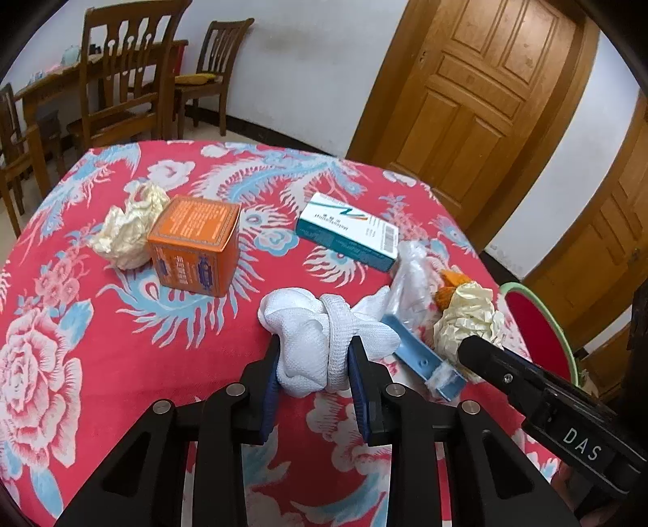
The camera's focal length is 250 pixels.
Q1. In this picture, how far from the camera is the point at (153, 277)? I need it in mm. A rough figure will do. Write numbers in words.
A1. one hundred forty-eight millimetres

Q2. Is the point at (121, 363) more distant from the camera than 77 millimetres?
A2. yes

Q3. The point at (455, 220) vs the point at (459, 146): how much deeper into the scene is the first? I need it in mm. A rough figure will do. Write numbers in words.
A3. two hundred eighty-two millimetres

Q4. I'd like to know which is nearer the camera: the point at (360, 361) or the point at (377, 456).
A4. the point at (360, 361)

Q5. Give me the depth of the point at (399, 421). I need it in mm. A rough figure will do. Write numbers in words.
A5. sixty-five millimetres

